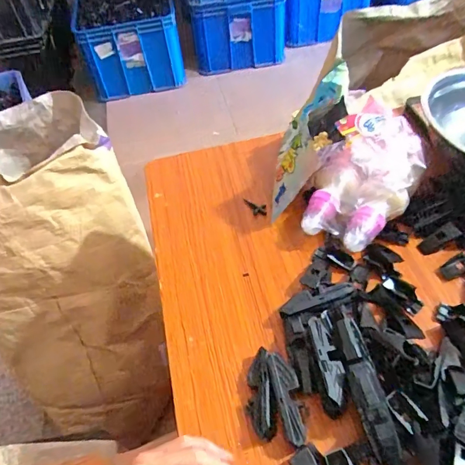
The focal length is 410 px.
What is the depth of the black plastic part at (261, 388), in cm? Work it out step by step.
Opposite edges: (258, 348), (271, 439)
Actual size: about 7.6 cm
Size in pixels = sqrt((271 - 258)^2 + (439 - 348)^2) = 92 px
Depth = focal length * actual size / size in pixels = 410 * 7.6 / 92 = 33.9 cm
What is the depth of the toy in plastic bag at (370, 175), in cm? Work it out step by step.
Opposite edges: (379, 101), (308, 235)
Actual size: about 15.6 cm
Size in pixels = sqrt((379 - 308)^2 + (235 - 101)^2) = 152 px
Depth = focal length * actual size / size in pixels = 410 * 15.6 / 152 = 42.1 cm
